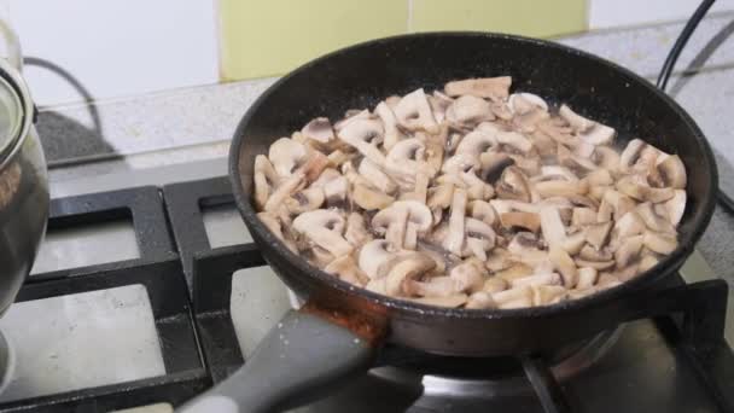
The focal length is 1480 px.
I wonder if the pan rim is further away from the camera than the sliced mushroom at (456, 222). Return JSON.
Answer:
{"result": false}
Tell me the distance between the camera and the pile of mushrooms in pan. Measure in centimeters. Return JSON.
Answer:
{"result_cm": 89.9}
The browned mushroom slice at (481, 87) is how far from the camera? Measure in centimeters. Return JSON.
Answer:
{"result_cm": 97.5}
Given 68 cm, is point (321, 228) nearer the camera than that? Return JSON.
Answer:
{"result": false}
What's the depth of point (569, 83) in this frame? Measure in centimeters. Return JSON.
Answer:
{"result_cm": 97.3}
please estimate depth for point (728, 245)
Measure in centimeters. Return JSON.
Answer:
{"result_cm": 97.8}
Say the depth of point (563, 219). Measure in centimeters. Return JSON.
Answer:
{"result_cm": 88.5}
